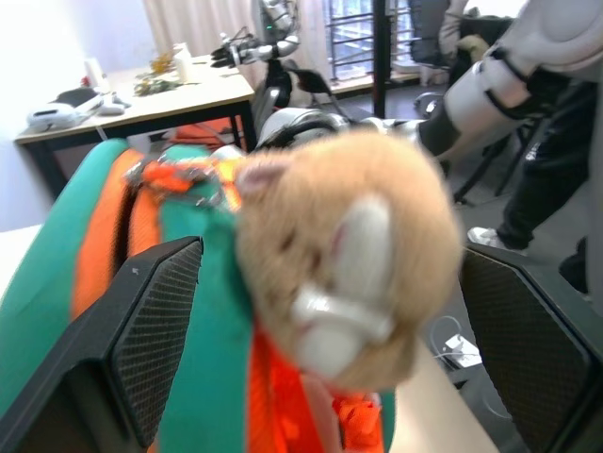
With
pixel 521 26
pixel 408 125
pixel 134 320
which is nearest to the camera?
pixel 134 320

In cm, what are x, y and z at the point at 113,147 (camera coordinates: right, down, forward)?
(-7.9, -3.4, 15.6)

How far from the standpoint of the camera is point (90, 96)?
3.680 ft

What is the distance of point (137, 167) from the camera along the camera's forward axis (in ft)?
0.455

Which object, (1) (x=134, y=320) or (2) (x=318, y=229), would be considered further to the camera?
(2) (x=318, y=229)

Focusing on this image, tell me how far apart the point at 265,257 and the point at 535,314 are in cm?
6.6

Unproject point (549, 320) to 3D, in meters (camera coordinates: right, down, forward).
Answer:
(0.045, 0.017, 0.067)

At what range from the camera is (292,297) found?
101mm

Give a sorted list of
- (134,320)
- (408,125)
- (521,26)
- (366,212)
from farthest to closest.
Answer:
(408,125) → (521,26) → (366,212) → (134,320)

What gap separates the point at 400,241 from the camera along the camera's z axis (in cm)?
8.9

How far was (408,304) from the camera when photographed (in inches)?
3.45

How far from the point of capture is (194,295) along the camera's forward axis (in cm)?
10.2

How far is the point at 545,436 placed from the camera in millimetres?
66

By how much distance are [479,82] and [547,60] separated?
5.8 cm

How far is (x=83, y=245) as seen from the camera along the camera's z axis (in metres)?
0.113

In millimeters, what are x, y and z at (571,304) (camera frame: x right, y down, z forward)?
(49, 14, 67)

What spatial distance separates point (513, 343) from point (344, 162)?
57mm

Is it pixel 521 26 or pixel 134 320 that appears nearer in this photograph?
pixel 134 320

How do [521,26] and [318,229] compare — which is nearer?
[318,229]

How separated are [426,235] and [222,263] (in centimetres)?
6.4

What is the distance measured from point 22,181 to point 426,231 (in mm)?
1092

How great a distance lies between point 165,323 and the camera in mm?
78

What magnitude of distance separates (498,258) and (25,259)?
0.131m
